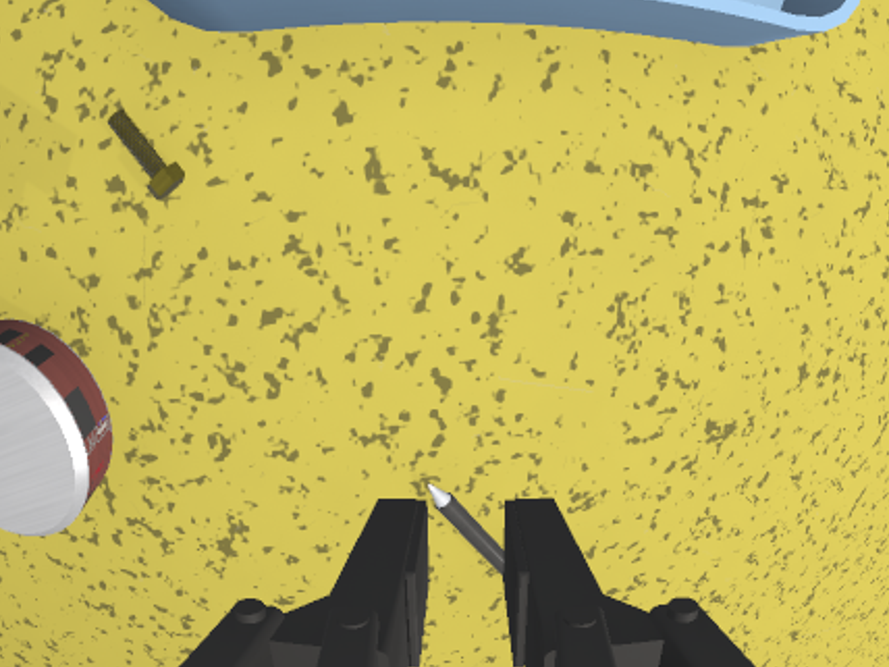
(1) Which direction along each gripper axis, and how far, to get the fingertips on the bolt near [146, 156]? Answer in inches. No need to be exact.
Solution: 4 inches to the left, 4 inches up and 2 inches forward.
(2) Is the pen near [468, 526] less than 2 inches from where the fingers end?
Solution: No.
(3) Does the can near [15, 427] sit on the left-hand side of the gripper in this picture?
Solution: Yes.
(4) left or right for pixel [279, 82]
Solution: Left.
(5) Give me the side offset to pixel [817, 275], measured from the fingertips. Answer in inches. No need to be exact.
Solution: 7 inches to the right.
